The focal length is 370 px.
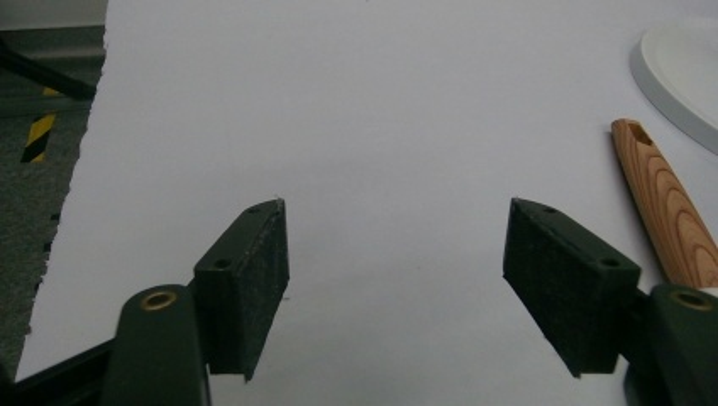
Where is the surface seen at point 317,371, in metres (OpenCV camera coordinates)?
(-0.015, 0.059, 0.129)

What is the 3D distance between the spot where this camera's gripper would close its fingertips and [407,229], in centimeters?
5.7

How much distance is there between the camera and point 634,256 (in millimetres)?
170

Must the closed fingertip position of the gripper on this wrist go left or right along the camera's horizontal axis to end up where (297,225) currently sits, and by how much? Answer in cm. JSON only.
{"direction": "left", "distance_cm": 3.8}

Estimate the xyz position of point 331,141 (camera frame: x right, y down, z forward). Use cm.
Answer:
(-1.5, -3.4, 20.1)

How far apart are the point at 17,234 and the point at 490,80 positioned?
43.98 inches

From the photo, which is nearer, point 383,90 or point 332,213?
point 332,213

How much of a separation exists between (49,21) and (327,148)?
5.628 ft

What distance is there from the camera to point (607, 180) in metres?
0.200

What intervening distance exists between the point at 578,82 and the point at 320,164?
7.90 inches

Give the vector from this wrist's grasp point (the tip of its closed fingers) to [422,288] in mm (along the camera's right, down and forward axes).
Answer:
(17, 28, 38)

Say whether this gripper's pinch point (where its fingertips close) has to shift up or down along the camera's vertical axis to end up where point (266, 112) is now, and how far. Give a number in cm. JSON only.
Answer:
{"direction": "up", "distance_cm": 6.0}

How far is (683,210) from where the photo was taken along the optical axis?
16.5cm

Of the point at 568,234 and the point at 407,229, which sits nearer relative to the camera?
the point at 568,234

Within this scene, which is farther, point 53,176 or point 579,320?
point 53,176

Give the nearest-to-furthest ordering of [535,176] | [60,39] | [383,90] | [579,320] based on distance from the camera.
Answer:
[579,320]
[535,176]
[383,90]
[60,39]

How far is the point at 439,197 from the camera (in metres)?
0.183

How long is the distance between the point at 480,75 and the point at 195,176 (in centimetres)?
19.4

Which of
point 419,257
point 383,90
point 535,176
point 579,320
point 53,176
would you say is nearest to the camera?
point 579,320

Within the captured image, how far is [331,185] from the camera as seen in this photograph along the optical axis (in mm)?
182

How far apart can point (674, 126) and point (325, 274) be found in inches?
9.77

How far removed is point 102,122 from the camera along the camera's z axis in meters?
0.196

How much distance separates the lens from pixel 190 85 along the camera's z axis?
0.221 meters

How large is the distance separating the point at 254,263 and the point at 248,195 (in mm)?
104

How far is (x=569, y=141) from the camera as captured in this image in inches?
8.58

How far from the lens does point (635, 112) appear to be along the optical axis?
0.244 m

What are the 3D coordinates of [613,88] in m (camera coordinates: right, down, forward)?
(0.180, -0.081, 0.258)
